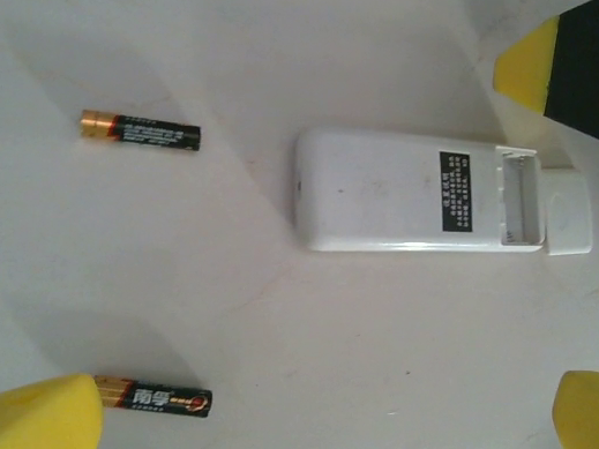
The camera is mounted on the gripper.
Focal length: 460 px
Q1. How much reach is still needed along the approach axis to get level with the remote control seen at (411, 191)?
Options: 6.5 centimetres | 11.8 centimetres
A1. 11.8 centimetres

Q2. teleop check: sideways distance from claw to the remote control seen at (411, 191)?
Options: right by 3.8 centimetres | left by 3.8 centimetres
A2. right by 3.8 centimetres

